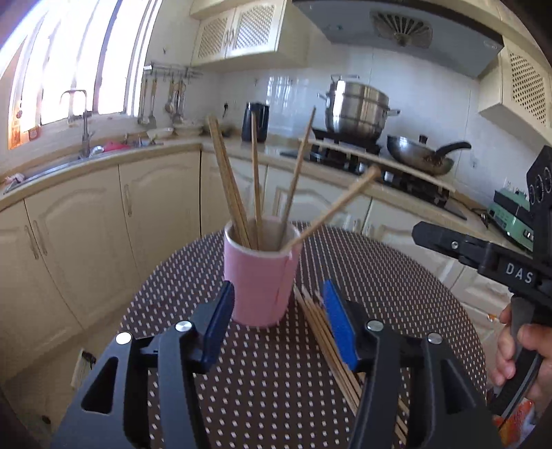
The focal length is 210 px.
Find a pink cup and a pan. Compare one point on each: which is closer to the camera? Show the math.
Pink cup: at (261, 276), depth ≈ 20.5 cm
Pan: at (411, 153), depth ≈ 64.4 cm
Depths: 20.5 < 64.4
Closer to the camera: pink cup
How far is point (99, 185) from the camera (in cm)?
57.0
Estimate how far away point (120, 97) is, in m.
0.89
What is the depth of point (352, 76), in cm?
91.3
